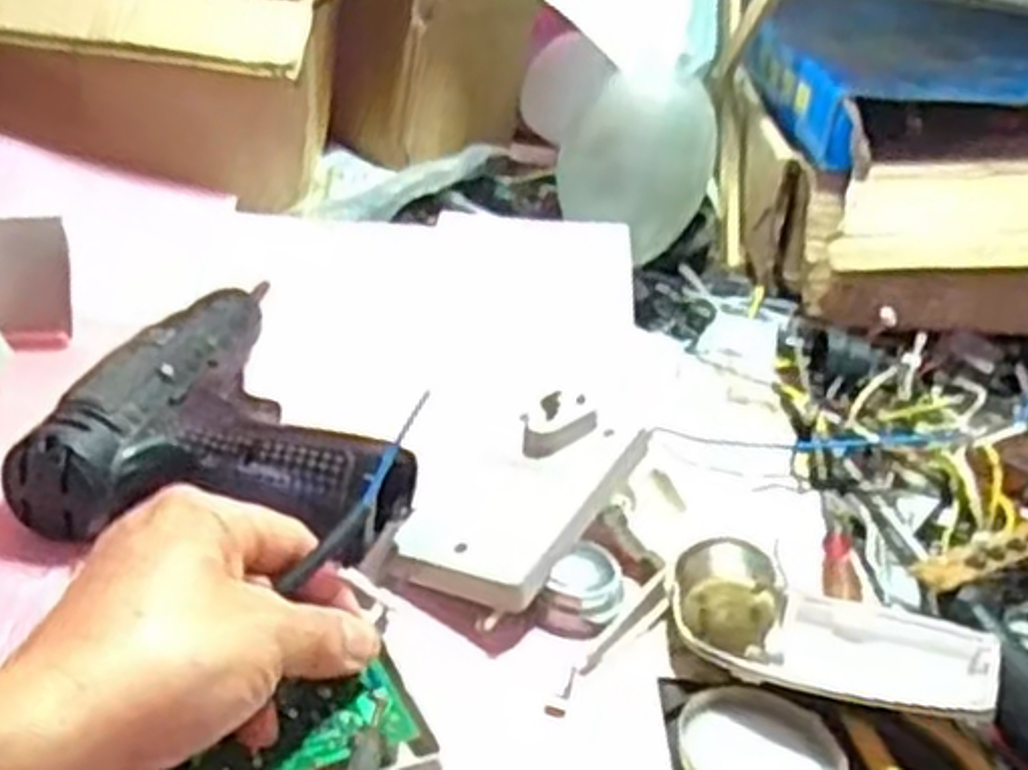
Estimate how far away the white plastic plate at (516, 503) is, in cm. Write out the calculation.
Opposite edges: (416, 449), (647, 447)
Real size ≈ 9.4 cm
Size in the image = √((647 − 416)² + (449 − 447)²) = 231 px
Focal length ≈ 1260 px
Distance = focal length × real size / size in the image = 1260 × 9.4 / 231 = 51.3 cm
